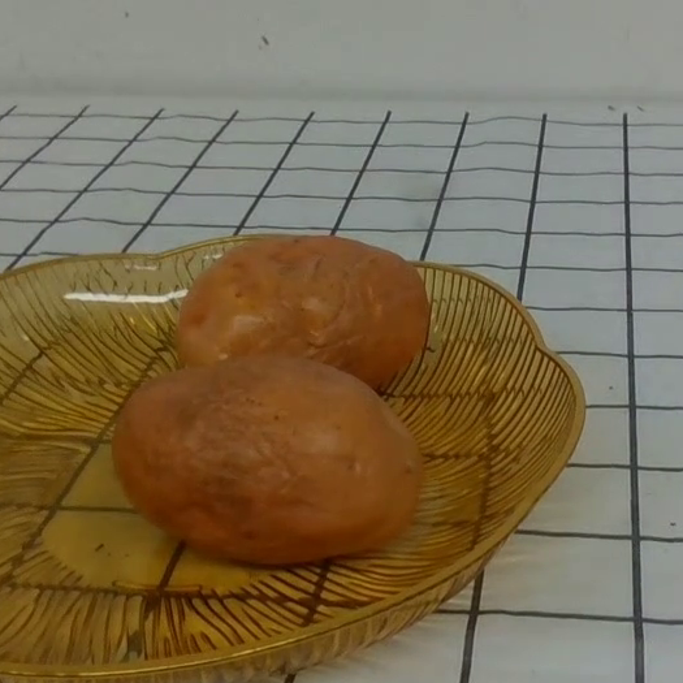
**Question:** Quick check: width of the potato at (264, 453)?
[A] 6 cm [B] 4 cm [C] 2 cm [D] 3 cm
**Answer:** A

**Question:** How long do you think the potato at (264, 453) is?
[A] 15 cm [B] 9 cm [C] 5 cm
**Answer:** B

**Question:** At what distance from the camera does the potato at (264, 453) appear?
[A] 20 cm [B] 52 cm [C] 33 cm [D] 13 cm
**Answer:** C

